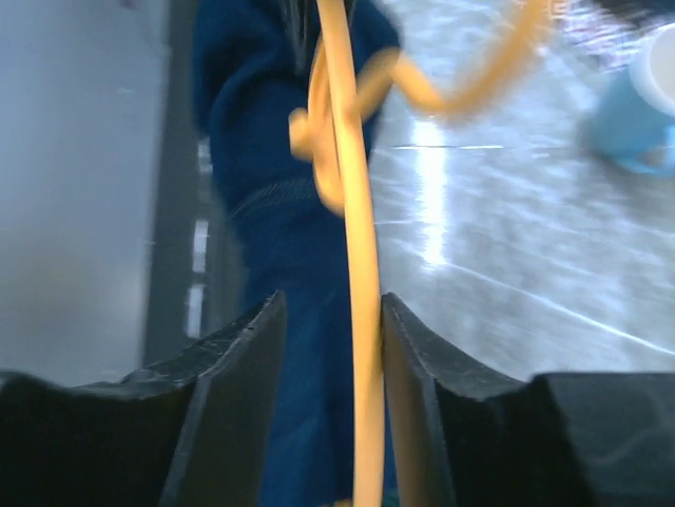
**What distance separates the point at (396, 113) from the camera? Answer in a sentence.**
Looking through the camera, the point at (396, 113) is about 43.5 cm away.

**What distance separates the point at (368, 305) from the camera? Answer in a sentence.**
Looking through the camera, the point at (368, 305) is about 13.4 cm away.

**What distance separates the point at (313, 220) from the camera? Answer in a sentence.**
Looking through the camera, the point at (313, 220) is about 21.3 cm away.

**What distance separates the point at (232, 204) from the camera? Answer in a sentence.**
Looking through the camera, the point at (232, 204) is about 23.3 cm away.

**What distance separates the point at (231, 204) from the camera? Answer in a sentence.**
Looking through the camera, the point at (231, 204) is about 23.4 cm away.

